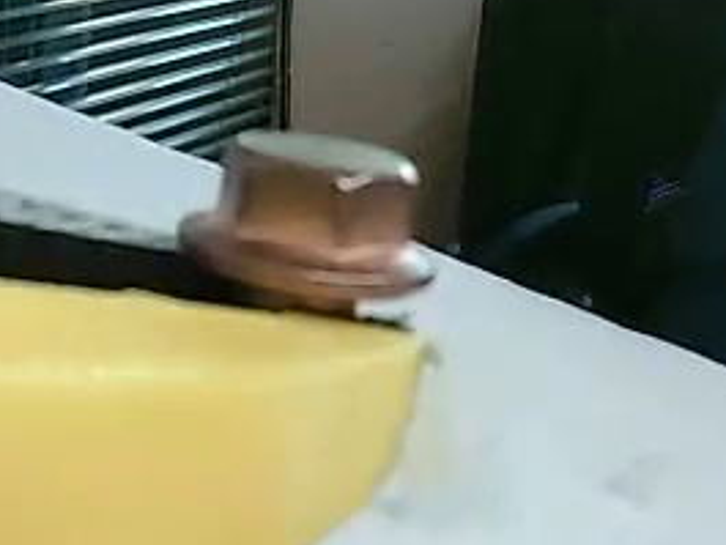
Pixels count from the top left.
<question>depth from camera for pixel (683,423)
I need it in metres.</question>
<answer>0.394</answer>
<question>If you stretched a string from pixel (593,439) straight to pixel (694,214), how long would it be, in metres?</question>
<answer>0.314</answer>
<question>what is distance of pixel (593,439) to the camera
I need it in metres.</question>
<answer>0.377</answer>
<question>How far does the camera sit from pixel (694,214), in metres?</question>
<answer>0.664</answer>
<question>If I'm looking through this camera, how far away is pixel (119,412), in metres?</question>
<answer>0.069</answer>
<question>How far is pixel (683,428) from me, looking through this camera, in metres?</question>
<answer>0.392</answer>
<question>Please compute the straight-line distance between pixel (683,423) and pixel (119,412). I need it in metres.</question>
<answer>0.347</answer>
